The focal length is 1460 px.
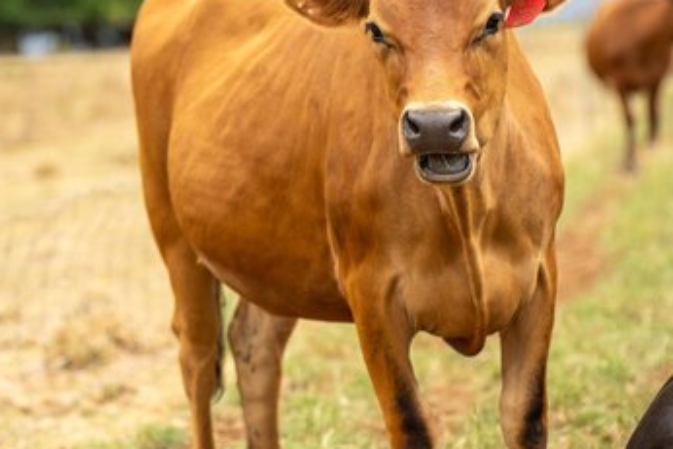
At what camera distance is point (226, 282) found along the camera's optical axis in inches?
208

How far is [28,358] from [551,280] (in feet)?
15.7

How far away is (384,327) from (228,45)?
1.65 metres

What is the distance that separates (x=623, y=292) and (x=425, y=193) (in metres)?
4.65

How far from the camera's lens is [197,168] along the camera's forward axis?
5.20 metres

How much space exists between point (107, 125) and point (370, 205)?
18.5m

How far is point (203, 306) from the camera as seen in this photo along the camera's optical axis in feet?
18.5

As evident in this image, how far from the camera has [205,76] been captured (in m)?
5.47

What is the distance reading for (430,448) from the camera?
4359 mm

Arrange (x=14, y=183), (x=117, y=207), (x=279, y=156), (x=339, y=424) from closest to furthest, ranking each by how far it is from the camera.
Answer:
1. (x=279, y=156)
2. (x=339, y=424)
3. (x=117, y=207)
4. (x=14, y=183)

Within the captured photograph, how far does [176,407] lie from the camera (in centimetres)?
732

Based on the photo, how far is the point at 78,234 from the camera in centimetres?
1259

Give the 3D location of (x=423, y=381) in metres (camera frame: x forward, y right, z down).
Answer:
(7.21, 0.42, 0.77)

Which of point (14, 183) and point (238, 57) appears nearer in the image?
point (238, 57)

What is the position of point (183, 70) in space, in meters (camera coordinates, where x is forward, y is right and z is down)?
(5.71, -0.60, -0.61)

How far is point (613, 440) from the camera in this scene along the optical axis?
232 inches

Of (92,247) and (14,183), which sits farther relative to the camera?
(14,183)

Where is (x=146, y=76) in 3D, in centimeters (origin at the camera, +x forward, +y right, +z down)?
(590, -77, -60)

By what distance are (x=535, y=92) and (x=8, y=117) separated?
60.5 ft

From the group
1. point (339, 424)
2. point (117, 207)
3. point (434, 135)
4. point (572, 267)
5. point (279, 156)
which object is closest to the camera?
point (434, 135)

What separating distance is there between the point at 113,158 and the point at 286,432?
1260cm

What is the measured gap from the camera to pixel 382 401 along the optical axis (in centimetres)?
440

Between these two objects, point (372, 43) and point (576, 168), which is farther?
point (576, 168)
